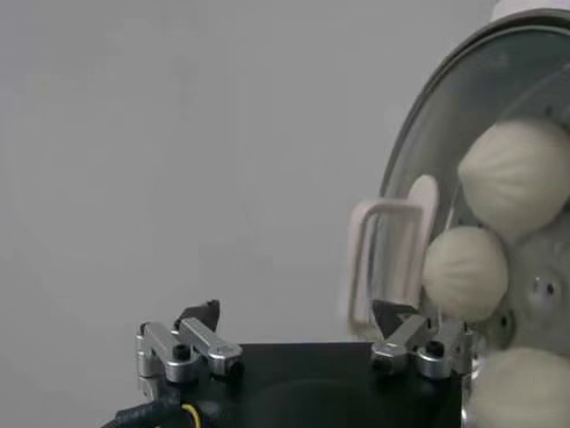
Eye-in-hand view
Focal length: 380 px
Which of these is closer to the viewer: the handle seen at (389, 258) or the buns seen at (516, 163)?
The buns
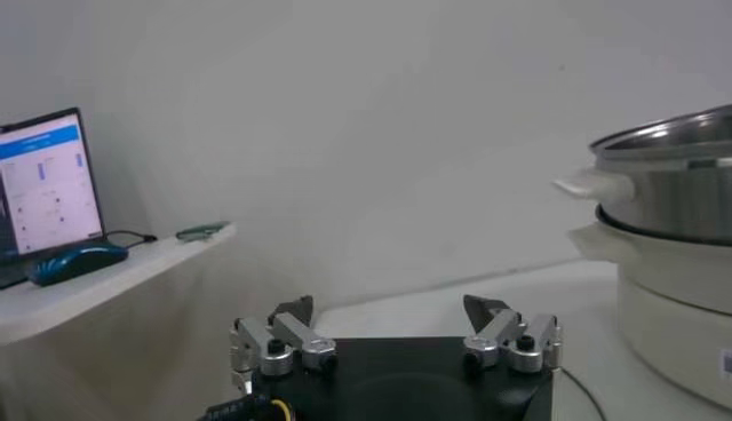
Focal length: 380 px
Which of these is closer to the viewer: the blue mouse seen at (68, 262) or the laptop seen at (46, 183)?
The blue mouse
